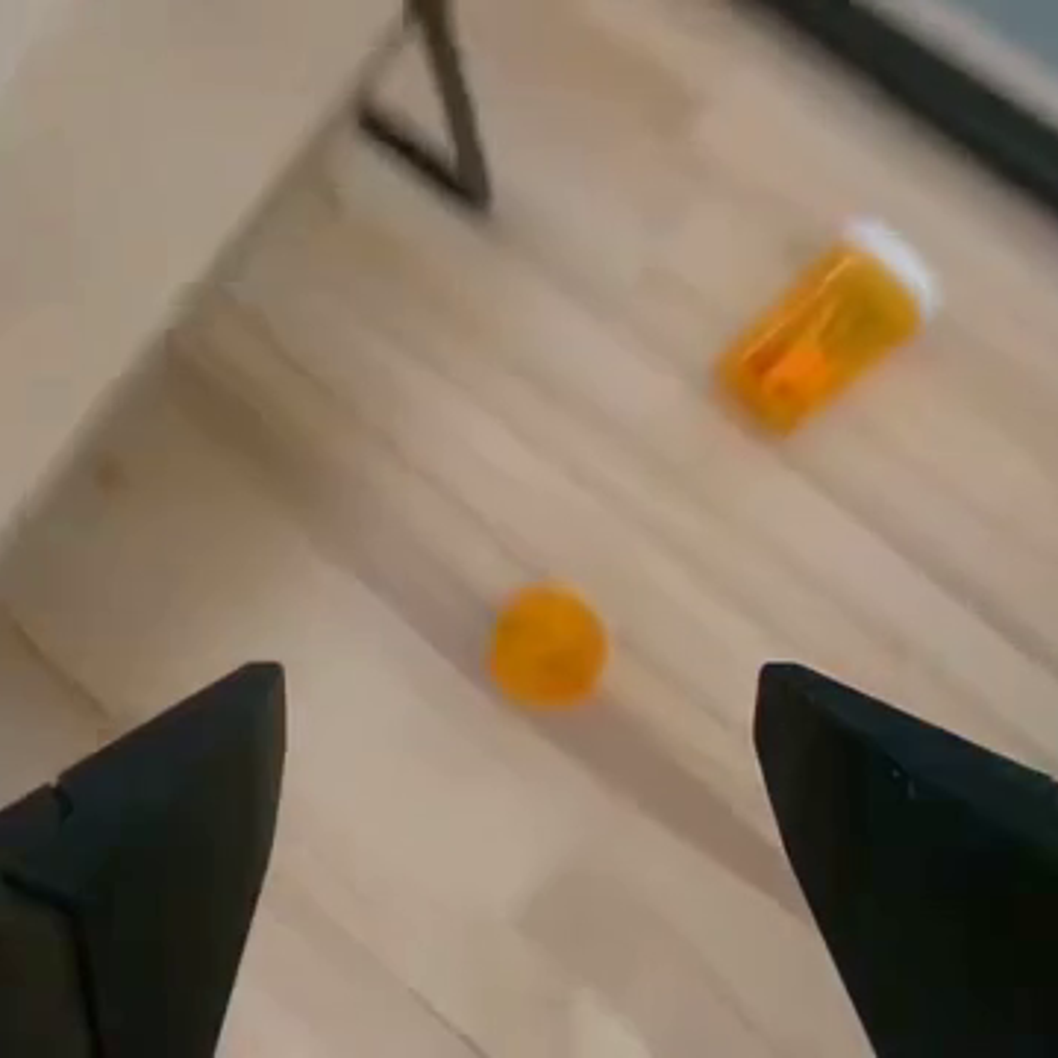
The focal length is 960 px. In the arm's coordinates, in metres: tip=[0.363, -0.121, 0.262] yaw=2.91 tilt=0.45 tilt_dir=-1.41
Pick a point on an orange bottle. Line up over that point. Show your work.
Orange bottle: pixel (545, 645)
Where the gripper would land: (593, 628)
Error right in the image ≈ -0.015 m
Error up in the image ≈ -0.006 m
Image right, in the arm's axes = (cos(yaw), sin(yaw)) = (cos(2.91), sin(2.91)) = (-0.973, 0.230)
Image up, in the arm's axes = (-sin(yaw), cos(yaw)) = (-0.230, -0.973)
Move = error right * image right + error up * image up = -0.015 * (-0.973, 0.230) + (-0.006) * (-0.230, -0.973) = (0.016, 0.002) m
New position = tip + move = (0.363, -0.121) + (0.016, 0.002) = (0.379, -0.119) m
Distance to move = sqrt(0.016^2 + 0.002^2) = 0.016 m
Lined up already (within 0.02 m)? 0.016 < 0.02, so yes
